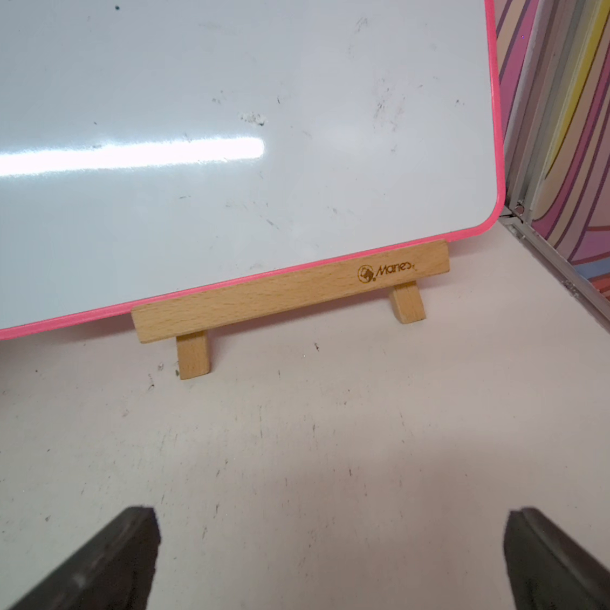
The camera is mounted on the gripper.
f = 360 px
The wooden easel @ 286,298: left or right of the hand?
Left
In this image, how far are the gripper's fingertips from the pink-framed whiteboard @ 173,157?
20.2 centimetres
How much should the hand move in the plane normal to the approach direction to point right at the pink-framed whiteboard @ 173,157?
Left: 9.5 centimetres, up: 7.4 centimetres
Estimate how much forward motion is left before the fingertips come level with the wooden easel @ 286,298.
15.4 centimetres
